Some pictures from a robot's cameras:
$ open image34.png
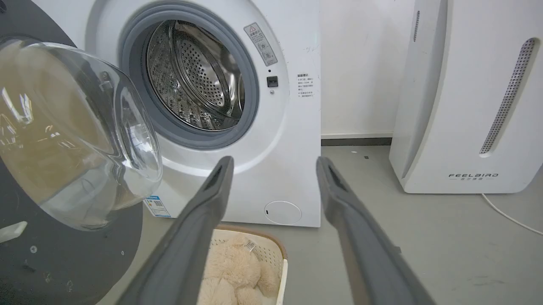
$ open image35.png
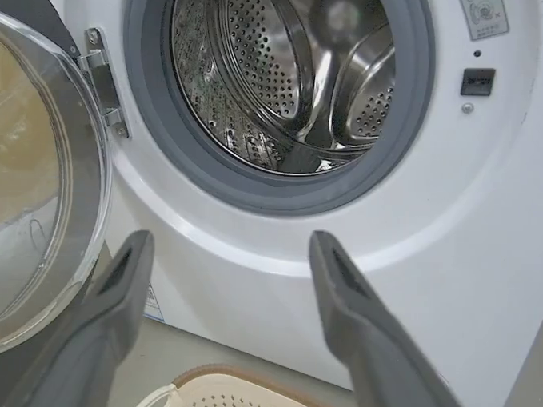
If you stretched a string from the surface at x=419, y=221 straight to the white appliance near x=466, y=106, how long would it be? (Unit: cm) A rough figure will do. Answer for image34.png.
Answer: 37
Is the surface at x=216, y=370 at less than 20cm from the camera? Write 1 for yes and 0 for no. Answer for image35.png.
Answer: 0
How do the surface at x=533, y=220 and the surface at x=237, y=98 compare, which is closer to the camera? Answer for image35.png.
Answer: surface at x=533, y=220
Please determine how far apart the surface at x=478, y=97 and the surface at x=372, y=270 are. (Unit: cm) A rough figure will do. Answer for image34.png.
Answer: 68
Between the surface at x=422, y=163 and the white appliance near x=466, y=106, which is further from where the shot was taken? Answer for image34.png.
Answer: surface at x=422, y=163
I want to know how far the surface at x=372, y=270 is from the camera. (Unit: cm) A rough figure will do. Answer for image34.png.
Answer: 6
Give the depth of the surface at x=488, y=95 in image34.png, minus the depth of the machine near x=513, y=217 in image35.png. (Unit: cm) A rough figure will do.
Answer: 12
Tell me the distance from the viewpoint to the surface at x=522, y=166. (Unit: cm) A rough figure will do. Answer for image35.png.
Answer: 35
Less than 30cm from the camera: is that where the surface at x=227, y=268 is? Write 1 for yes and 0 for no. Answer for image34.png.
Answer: 0
